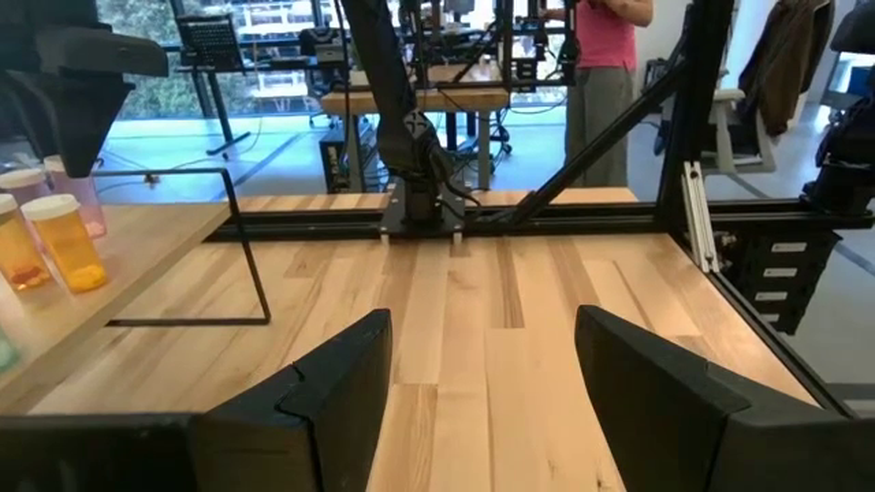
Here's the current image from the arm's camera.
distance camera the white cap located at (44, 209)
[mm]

267 millimeters

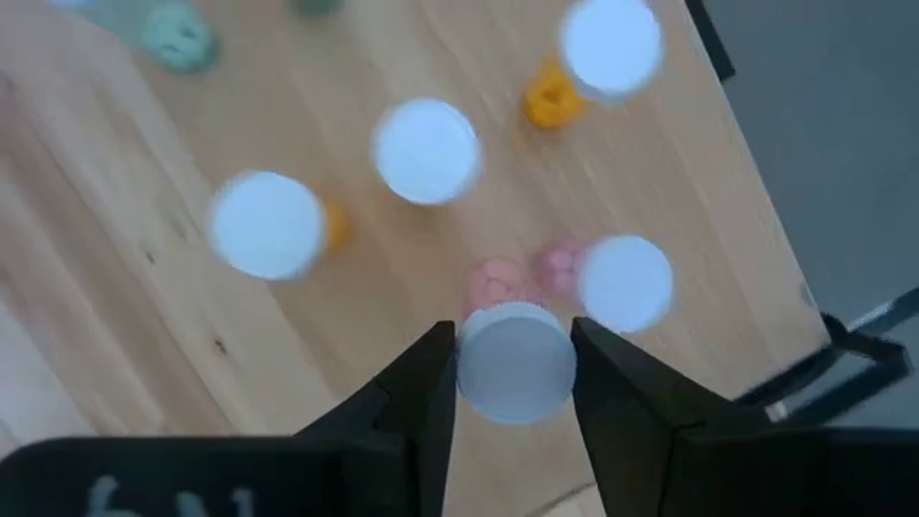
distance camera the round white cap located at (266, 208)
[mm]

114 millimeters

